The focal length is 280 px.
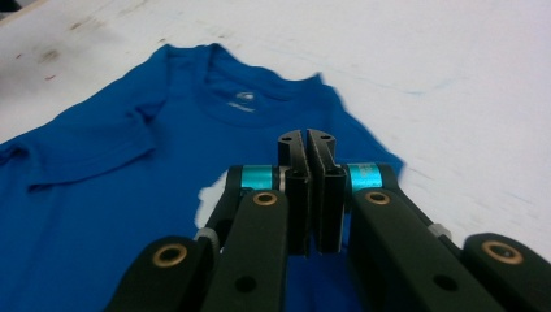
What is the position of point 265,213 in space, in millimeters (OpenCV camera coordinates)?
(-2, 13, 65)

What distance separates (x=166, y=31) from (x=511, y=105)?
1.152 ft

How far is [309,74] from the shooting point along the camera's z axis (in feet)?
0.832

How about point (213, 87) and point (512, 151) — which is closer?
point (512, 151)

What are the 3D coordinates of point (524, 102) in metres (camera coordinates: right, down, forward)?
(0.178, -0.038, 0.200)

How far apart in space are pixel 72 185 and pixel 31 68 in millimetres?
226

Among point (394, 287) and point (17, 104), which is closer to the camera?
point (394, 287)

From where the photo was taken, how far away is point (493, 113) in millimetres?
199

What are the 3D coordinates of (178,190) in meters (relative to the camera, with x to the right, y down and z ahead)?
(-0.070, 0.025, 0.204)

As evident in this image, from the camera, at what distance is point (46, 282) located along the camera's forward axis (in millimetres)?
184

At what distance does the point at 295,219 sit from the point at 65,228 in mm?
202

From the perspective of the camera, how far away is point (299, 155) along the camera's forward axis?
0.306ft

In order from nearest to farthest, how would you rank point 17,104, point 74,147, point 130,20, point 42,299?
point 42,299 → point 74,147 → point 17,104 → point 130,20

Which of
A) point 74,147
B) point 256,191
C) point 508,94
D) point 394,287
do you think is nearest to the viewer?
point 394,287

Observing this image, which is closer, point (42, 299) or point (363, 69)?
point (42, 299)

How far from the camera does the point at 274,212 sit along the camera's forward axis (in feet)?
0.216

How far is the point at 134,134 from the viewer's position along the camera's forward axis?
0.716 feet

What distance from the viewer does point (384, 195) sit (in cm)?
7.2

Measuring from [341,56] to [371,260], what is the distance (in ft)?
0.758

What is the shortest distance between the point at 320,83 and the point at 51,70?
0.329 metres

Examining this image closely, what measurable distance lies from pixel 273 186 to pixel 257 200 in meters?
0.014

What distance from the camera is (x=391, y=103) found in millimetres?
219

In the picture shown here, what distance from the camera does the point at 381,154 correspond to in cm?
18.7
